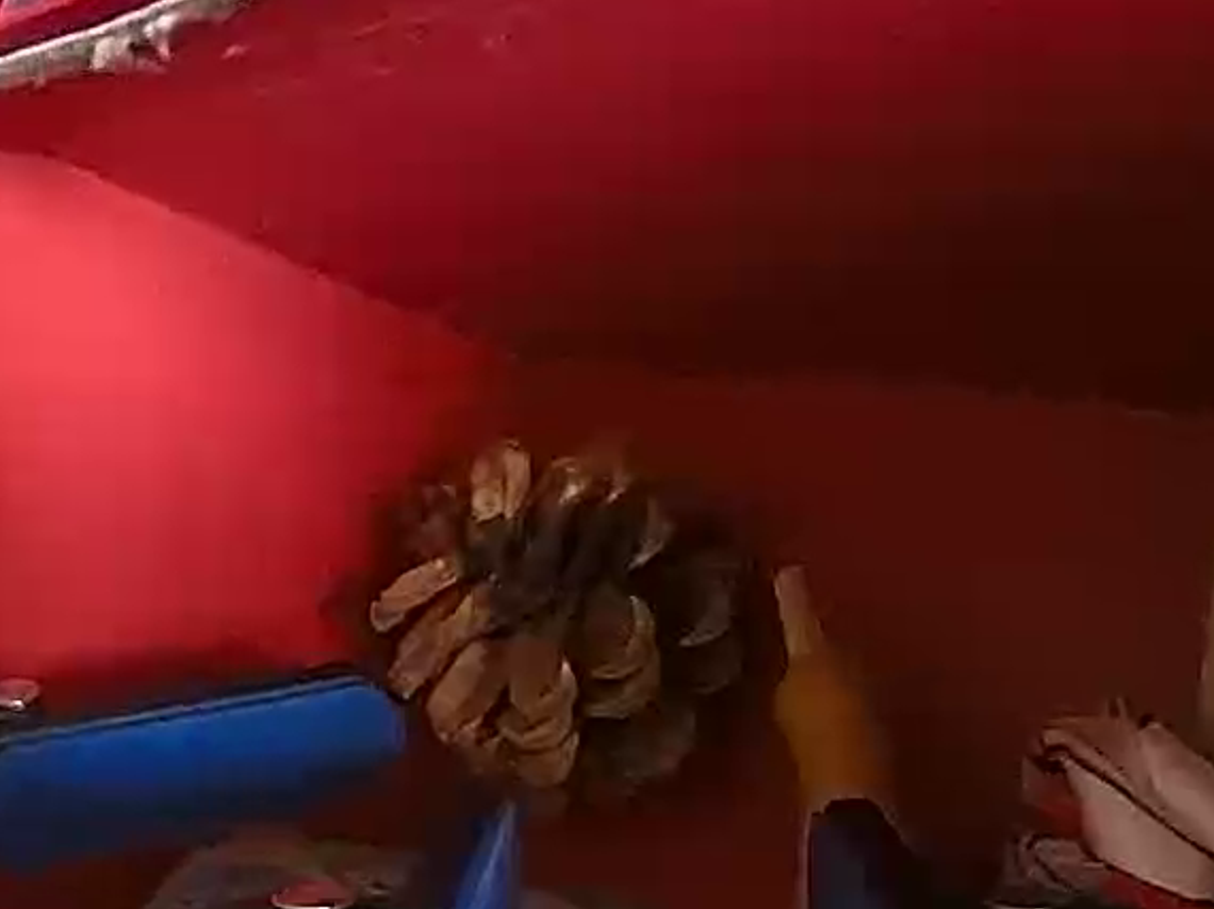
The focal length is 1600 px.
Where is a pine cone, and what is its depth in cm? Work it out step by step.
Location: (559, 626)
Edge pixels: (414, 496), (695, 740)
Span in pixels = √((695 - 414)² + (740 - 496)²) = 372 px
Actual span ≈ 5.6 cm
Distance = focal length · actual span / span in pixels = 1600 · 5.6 / 372 = 24.1 cm
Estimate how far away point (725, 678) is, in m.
0.233
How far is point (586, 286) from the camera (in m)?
0.225
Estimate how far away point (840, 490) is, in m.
0.232
